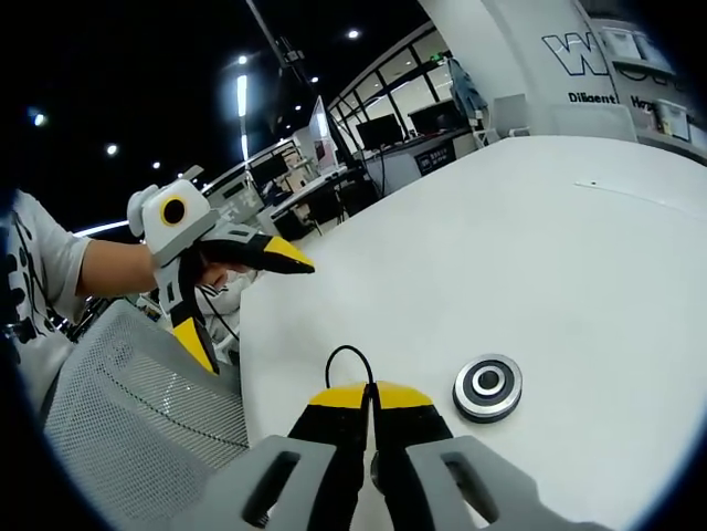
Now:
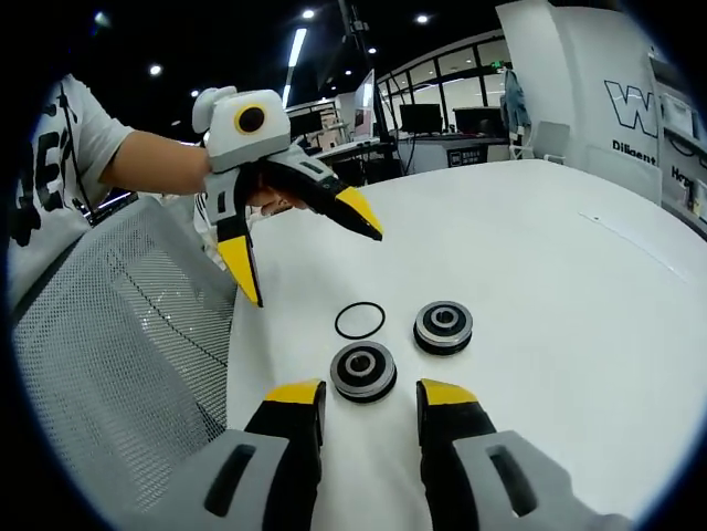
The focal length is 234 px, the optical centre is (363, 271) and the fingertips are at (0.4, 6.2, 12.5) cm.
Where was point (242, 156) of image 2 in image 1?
[178, 245]
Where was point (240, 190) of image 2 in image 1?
[184, 276]
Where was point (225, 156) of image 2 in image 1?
[165, 250]
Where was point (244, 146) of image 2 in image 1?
[177, 236]
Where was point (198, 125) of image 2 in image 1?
[135, 229]
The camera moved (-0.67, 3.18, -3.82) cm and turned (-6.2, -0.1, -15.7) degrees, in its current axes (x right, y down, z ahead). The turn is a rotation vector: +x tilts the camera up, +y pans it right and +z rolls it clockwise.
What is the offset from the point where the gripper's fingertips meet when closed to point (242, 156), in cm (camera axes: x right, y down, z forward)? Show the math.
Same point in image 1: (178, 245)
Lens distortion: too large to triangulate
Depth by eye ≈ 16.4 cm
Right of the camera ≈ -10.5 cm
Down from the camera ≈ -9.9 cm
From the fingertips = (right, down, depth) − fingertips = (-10.5, -9.9, 16.4) − (0.4, 6.2, 12.5) = (-10.9, -16.1, 3.9) cm
Between the fingers? no
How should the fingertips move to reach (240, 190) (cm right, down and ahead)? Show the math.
Same point in image 1: (184, 276)
Lens distortion: too large to triangulate
Depth by eye ≈ 17.3 cm
Right of the camera ≈ -10.7 cm
Down from the camera ≈ -6.9 cm
From the fingertips = (right, down, depth) − fingertips = (-10.7, -6.9, 17.3) − (0.4, 6.2, 12.5) = (-11.1, -13.1, 4.8) cm
Between the fingers? no
